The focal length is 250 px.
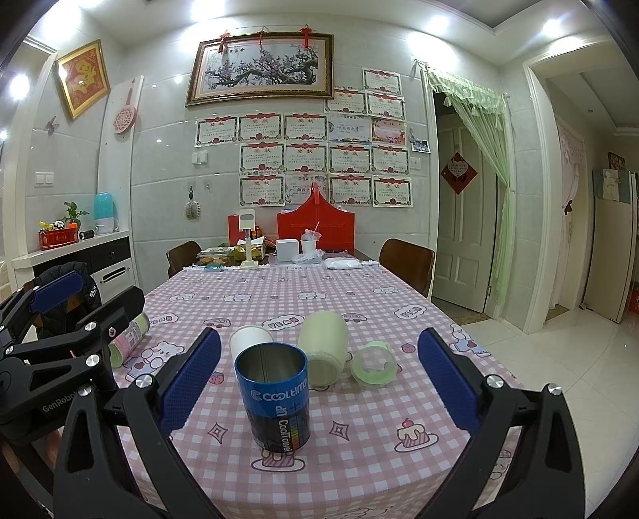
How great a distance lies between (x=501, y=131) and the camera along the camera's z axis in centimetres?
143.8

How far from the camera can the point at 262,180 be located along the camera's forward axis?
1393 mm

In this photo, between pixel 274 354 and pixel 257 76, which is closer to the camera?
pixel 274 354

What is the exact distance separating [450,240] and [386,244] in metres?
1.43

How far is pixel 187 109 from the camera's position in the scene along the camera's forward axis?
1219 millimetres

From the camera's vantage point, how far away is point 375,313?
1.826 ft

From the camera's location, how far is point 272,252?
50.00 inches

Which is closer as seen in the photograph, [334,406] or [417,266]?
[334,406]

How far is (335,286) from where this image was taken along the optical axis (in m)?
0.75

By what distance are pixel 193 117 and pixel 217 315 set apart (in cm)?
138.2

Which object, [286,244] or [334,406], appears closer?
[334,406]

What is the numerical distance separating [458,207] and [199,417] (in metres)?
2.51

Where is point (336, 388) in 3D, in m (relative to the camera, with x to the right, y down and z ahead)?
(0.025, 0.179, 0.315)

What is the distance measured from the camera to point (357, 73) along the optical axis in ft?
4.22

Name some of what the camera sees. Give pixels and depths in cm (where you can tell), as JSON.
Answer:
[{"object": "green tape ring", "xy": [373, 366]}, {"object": "pink checked tablecloth", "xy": [359, 459], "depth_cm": 19.3}, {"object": "pale green cup", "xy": [324, 346], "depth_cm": 31.2}]

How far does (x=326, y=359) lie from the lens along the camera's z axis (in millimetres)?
298

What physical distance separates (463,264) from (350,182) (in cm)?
150.8

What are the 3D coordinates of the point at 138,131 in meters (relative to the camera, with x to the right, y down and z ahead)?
(-1.246, -0.895, 1.193)
